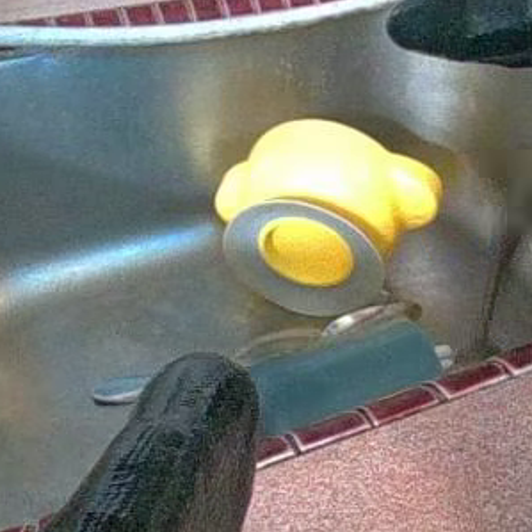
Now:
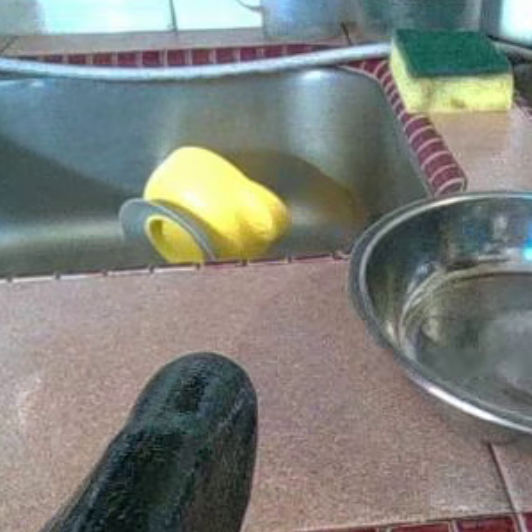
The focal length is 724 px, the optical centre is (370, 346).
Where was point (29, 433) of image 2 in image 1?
out of view
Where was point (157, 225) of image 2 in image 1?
[271, 232]
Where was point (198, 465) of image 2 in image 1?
on the gripper
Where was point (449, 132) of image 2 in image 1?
out of view
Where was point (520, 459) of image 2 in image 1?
out of view
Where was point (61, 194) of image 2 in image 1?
[96, 211]
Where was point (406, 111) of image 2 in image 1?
out of view
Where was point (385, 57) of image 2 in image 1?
out of view
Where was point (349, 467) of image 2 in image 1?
out of view
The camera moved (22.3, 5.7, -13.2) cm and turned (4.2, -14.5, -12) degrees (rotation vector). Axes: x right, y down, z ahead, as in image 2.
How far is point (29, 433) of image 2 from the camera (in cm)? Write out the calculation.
Match in image 1: out of view, so can't triangulate
Depth by eye: about 22.7 cm
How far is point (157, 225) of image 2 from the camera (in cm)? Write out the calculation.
Match in image 1: (271, 232)
Lens distortion: small
Corrected for the turn = (271, 232) rotated by (-4.2, 14.5, 12) degrees = (474, 287)
Parallax in x = 474 - 157 = 317 px
Pixels from centre = 474 - 370 = 104 px
Depth = (focal length * move right - pixels from centre * move ahead) / parallax = (724 * 22.3 - 104 * (-13.2)) / 317 = (16145.2 - (-1372.8)) / 317 = 17518 / 317 = 55.3 cm
